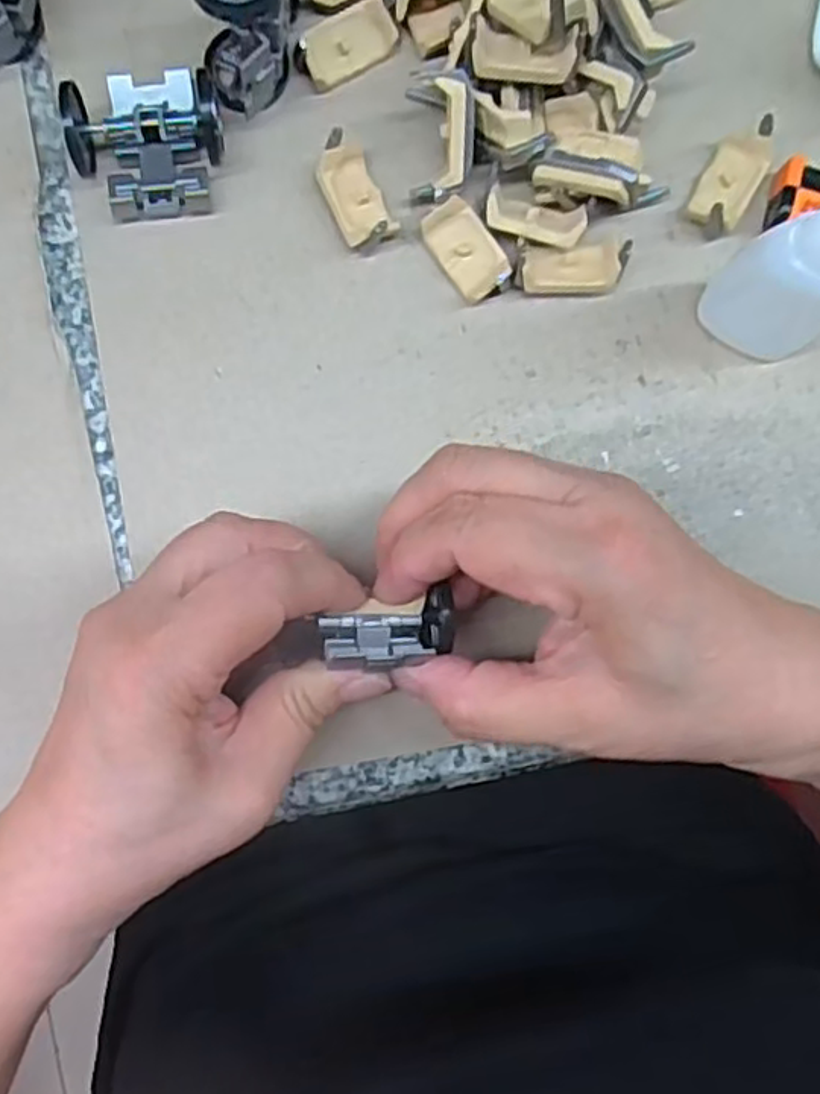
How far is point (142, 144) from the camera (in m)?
0.276
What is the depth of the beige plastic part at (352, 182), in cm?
29.0
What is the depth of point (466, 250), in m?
0.285
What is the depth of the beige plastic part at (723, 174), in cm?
28.9
